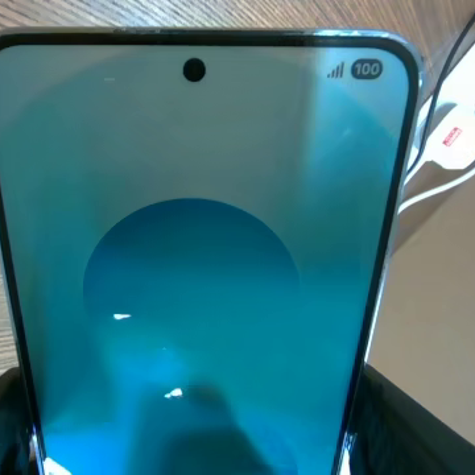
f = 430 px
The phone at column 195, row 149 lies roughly 0.055 meters from the fingertips.
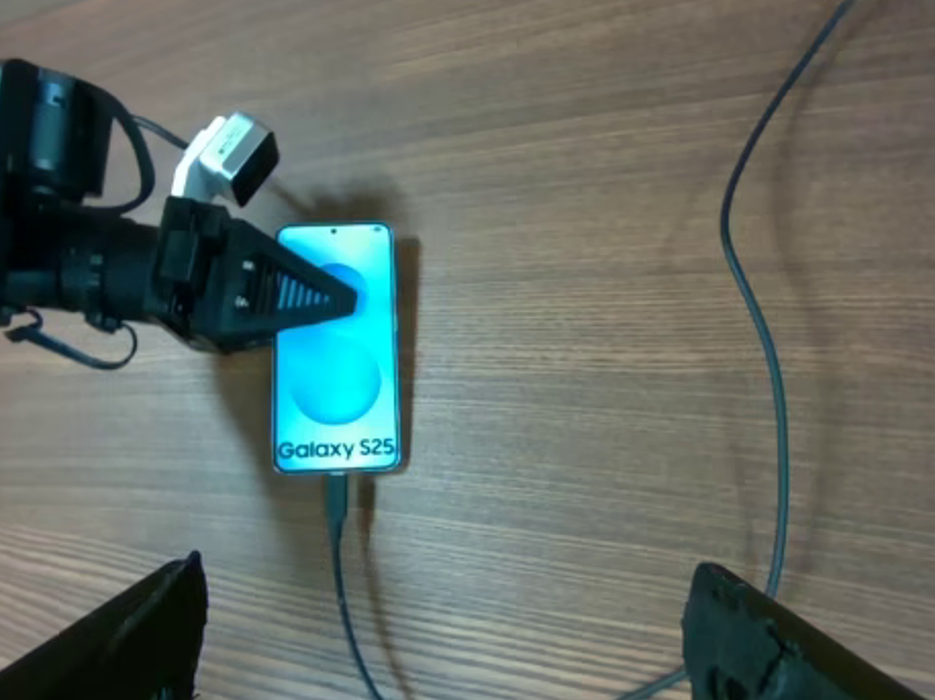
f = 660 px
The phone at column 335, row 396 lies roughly 0.279 meters from the fingertips.
